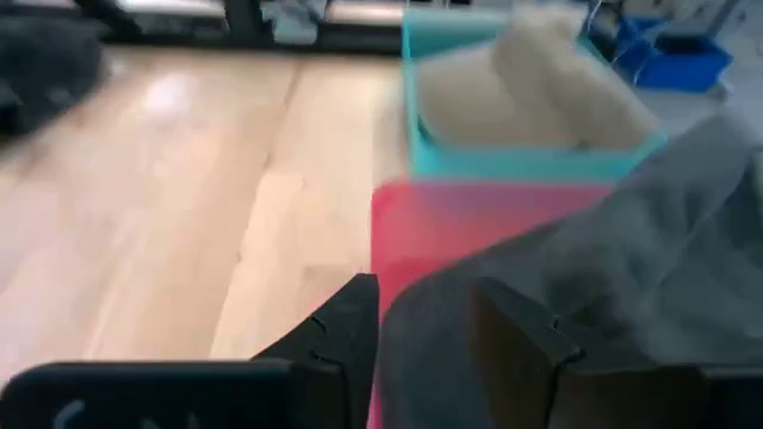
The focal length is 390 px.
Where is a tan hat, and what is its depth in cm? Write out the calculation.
Location: (518, 89)
Edges: (416, 73), (618, 76)
Apparent size = sqrt((618 - 416)**2 + (76 - 73)**2) = 202 px
Physical size ~ 15.9 cm
Distance from the camera = focal length * physical size / apparent size = 390 * 15.9 / 202 = 30.7 cm
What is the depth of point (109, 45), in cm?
45.6
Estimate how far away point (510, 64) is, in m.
0.322
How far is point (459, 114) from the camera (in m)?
0.321
